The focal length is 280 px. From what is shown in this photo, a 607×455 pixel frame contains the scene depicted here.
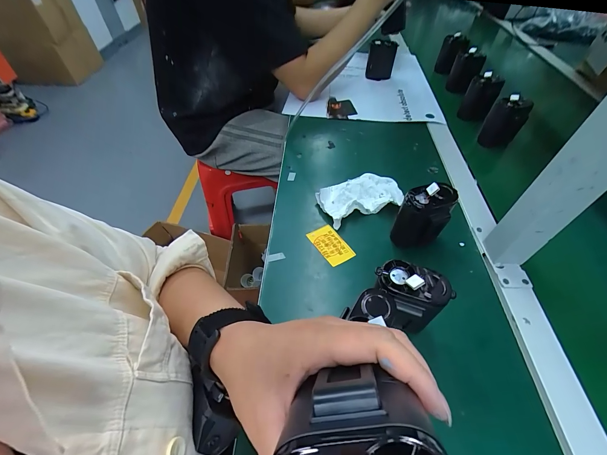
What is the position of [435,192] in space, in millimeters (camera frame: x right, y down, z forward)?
(157, -42, 331)

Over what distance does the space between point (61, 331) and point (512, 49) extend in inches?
59.19

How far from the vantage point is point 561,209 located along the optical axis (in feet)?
0.94

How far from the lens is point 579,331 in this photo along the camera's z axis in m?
0.35

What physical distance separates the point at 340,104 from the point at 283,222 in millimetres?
366

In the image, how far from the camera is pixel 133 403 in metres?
0.17

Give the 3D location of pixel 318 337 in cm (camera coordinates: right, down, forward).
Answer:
(0.8, 6.0, 15.1)

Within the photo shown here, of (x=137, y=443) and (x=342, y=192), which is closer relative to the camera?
(x=137, y=443)

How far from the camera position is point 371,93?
704 millimetres

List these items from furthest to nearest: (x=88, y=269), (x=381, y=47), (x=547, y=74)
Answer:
(x=547, y=74)
(x=381, y=47)
(x=88, y=269)

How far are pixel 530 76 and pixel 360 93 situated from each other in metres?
0.80

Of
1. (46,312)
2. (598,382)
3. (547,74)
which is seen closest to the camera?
(46,312)

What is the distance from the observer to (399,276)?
0.27 m

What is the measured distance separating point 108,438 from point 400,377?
160mm

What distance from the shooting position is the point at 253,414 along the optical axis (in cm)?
15.4

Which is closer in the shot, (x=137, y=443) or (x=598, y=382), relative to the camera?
(x=137, y=443)

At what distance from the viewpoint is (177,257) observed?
29.0 cm

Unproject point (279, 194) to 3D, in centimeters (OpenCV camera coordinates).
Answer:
(-3.9, -5.6, 46.7)

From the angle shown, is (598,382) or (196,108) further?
(196,108)

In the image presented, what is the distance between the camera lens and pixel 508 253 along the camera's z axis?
351 millimetres

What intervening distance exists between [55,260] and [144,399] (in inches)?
4.20

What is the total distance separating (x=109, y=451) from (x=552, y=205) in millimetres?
413

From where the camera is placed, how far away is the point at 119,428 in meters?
0.16
